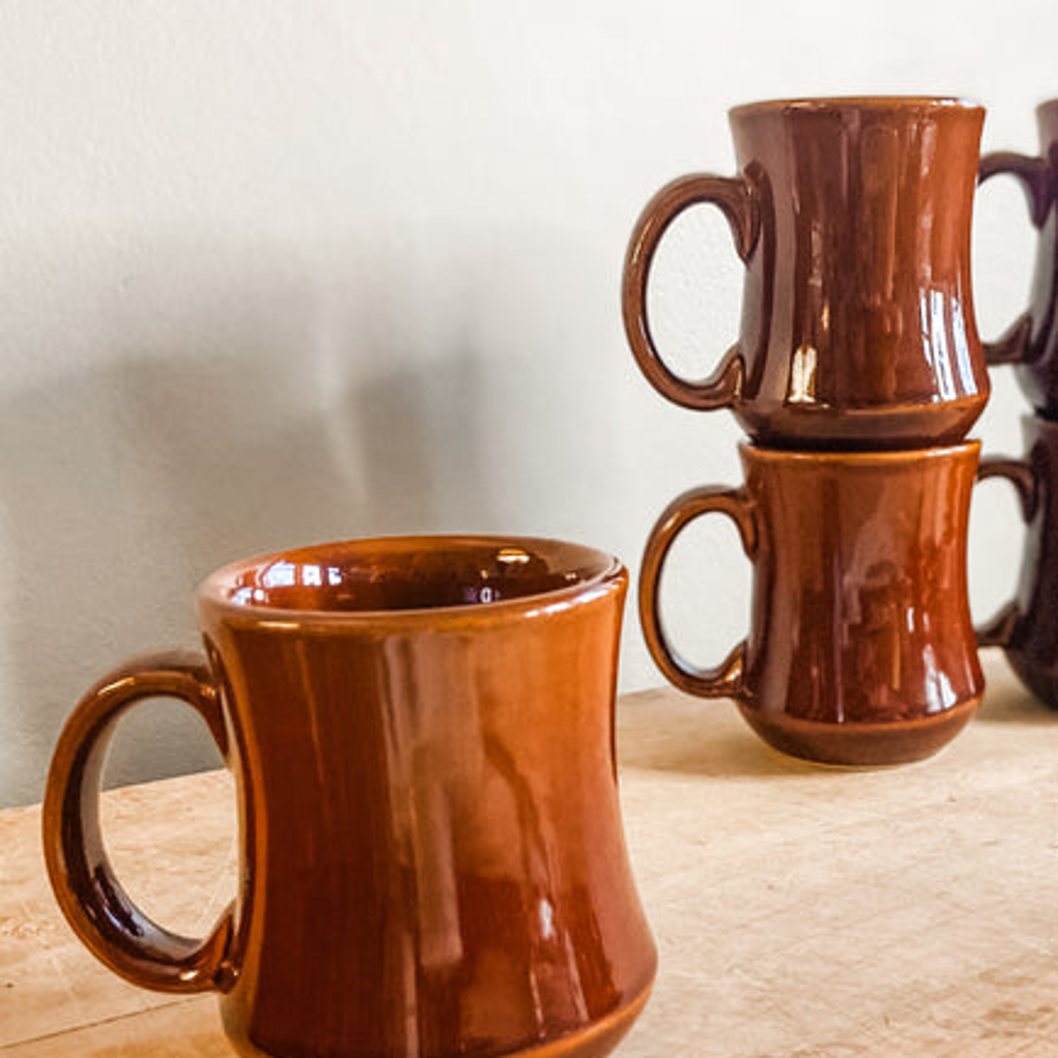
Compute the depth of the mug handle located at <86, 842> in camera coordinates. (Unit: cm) 42.0 cm
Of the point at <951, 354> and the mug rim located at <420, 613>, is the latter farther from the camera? nope
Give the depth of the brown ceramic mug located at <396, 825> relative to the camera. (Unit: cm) 39.3 cm
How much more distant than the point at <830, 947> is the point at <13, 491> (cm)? 10.2 cm
